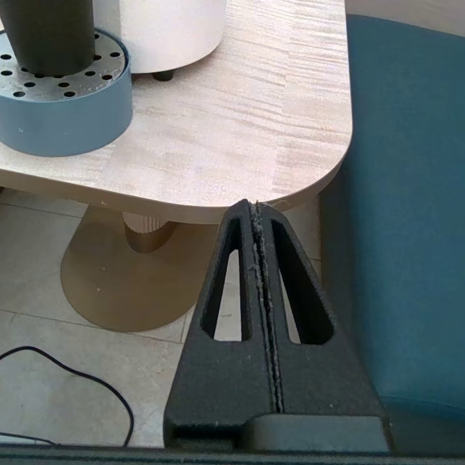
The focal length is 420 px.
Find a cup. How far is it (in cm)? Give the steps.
Position in the image: (44, 32)
Endpoints: (8, 38), (93, 38)
Span in pixels = 93 - 8 = 85 px
Real span ≈ 6.0 cm
Depth = focal length · real span / span in pixels = 420 · 6.0 / 85 = 29.6 cm
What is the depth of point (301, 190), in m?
0.33
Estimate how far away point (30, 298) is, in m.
1.04
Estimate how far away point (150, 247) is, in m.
1.15
